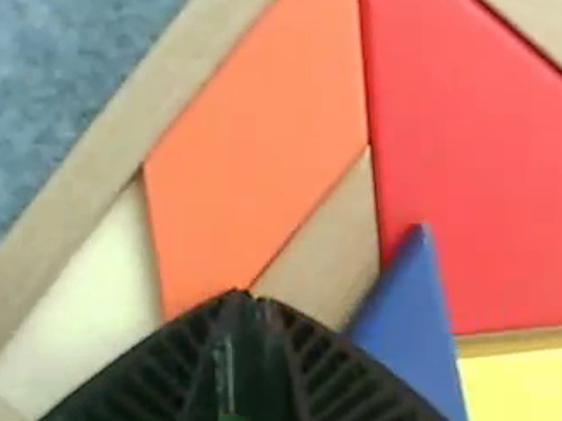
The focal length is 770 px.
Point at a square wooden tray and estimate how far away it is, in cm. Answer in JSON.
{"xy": [131, 124], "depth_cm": 11.9}
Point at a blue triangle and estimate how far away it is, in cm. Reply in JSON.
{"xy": [416, 313], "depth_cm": 11.6}
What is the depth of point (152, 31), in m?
0.126
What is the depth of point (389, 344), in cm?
11.5
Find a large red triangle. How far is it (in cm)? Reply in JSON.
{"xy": [525, 170], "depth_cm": 12.0}
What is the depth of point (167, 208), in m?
0.120
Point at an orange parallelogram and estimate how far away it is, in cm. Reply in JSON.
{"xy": [258, 143], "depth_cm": 11.9}
